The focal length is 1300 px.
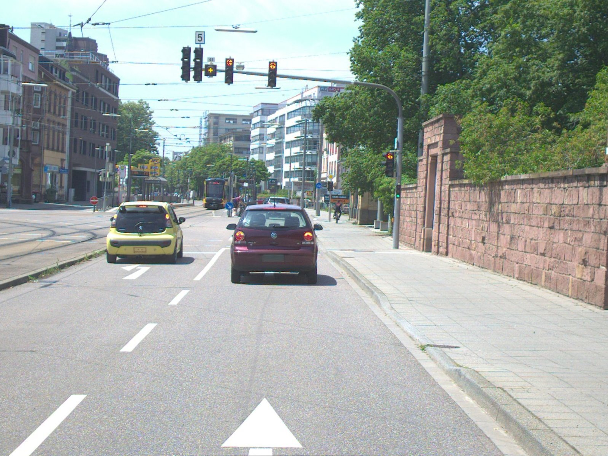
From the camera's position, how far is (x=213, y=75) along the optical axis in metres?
41.9

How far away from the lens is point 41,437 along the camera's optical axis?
26.8 ft

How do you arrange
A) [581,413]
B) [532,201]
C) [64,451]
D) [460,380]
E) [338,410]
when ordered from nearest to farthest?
[64,451], [581,413], [338,410], [460,380], [532,201]

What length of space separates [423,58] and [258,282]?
3566 cm

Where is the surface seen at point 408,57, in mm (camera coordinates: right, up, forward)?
(4093, 6620, 51055)

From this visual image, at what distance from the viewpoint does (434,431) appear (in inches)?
338

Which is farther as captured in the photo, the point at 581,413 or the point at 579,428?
the point at 581,413

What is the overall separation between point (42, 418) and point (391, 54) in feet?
144

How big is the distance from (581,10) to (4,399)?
3151 cm

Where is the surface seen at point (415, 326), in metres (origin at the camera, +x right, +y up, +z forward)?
(1.34, -1.18, 15.64)

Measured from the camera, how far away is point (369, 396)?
10.1 m

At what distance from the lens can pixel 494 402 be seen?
9.59 metres

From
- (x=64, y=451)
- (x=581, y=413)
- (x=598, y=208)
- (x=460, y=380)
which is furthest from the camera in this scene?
(x=598, y=208)

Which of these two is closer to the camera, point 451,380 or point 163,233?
point 451,380

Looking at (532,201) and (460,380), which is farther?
(532,201)

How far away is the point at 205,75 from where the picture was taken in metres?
41.8

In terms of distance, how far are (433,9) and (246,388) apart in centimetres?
4614

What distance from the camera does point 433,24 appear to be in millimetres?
51023

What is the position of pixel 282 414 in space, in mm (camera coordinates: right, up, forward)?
(-150, -1317, 9279)

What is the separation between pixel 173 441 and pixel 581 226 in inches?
518

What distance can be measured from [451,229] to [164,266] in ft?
34.3

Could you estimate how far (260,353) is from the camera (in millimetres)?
12955

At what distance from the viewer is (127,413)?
9.18 meters
